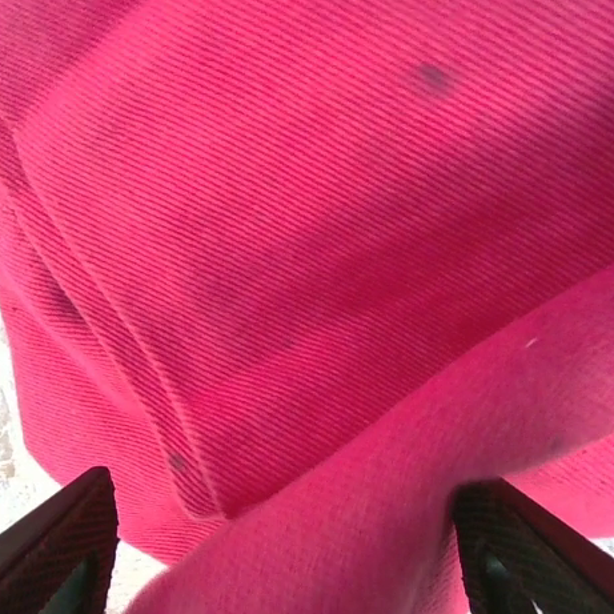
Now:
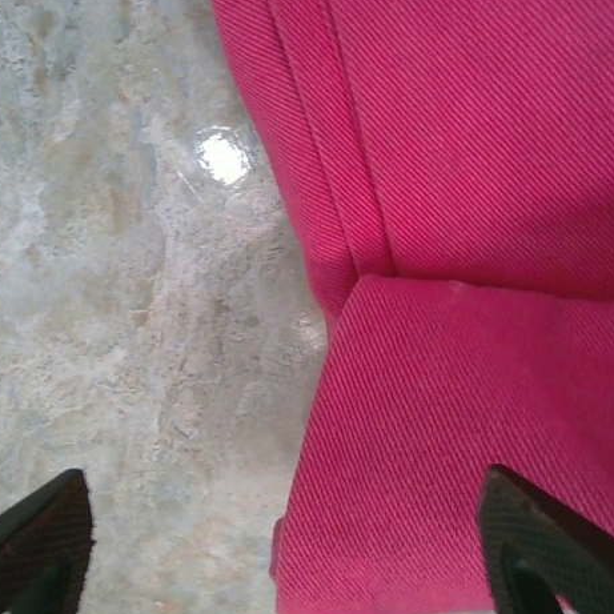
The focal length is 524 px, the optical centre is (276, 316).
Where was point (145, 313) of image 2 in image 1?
[11, 463]
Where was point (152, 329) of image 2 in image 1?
[22, 479]
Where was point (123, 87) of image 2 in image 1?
out of view
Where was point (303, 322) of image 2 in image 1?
hidden
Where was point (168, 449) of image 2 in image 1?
hidden
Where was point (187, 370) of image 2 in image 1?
hidden
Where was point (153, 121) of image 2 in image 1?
out of view
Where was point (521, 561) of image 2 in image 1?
on the gripper
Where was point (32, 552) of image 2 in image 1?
on the gripper
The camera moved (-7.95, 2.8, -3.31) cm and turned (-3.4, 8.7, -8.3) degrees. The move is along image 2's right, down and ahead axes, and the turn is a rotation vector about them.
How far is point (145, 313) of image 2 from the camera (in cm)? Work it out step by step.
Same point in image 1: (11, 463)
Lens distortion: small
Without the rotation = (11, 463) rotated by (3.4, -8.7, 8.3) degrees = (-112, 394)
Shift in x = -112 - 145 = -257 px
Pixels from centre = -112 - 276 = -388 px
Depth = (focal length · move right - pixels from centre · move ahead) / shift = (524 · (-7.95) - (-388) · (-3.31)) / (-257) = (-4165.8 - 1284.28) / (-257) = -5450.08 / (-257) = 21.2 cm
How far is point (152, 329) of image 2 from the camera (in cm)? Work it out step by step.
Same point in image 1: (22, 479)
Lens distortion: small
Without the rotation = (22, 479) rotated by (3.4, -8.7, 8.3) degrees = (-101, 412)
Shift in x = -101 - 152 = -253 px
Pixels from centre = -101 - 276 = -377 px
Depth = (focal length · move right - pixels from centre · move ahead) / shift = (524 · (-7.95) - (-377) · (-3.31)) / (-253) = (-4165.8 - 1247.87) / (-253) = -5413.67 / (-253) = 21.4 cm
